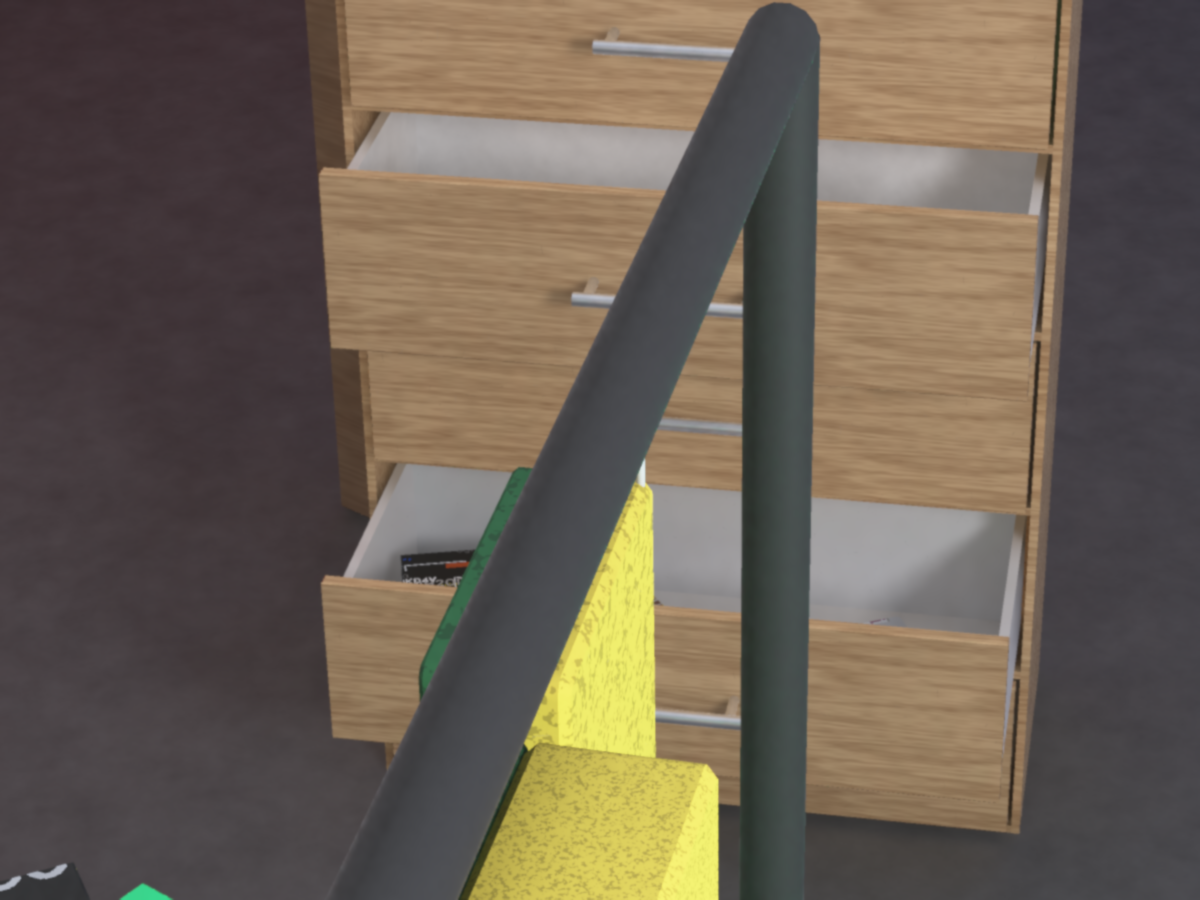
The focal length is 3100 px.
depth check: point <417, 53> vs point <570, 869>, which is farther -> point <417, 53>
How far do you reckon point <417, 53> is from point <570, 869>? I need it in meters. -> 1.93 meters
Point <128, 854> and point <172, 482>: which is further from the camera? -> point <172, 482>
What's the front-to-back distance from point <426, 663> to point <553, 117>, relative to the camera? I need it in meters. -> 1.81 meters
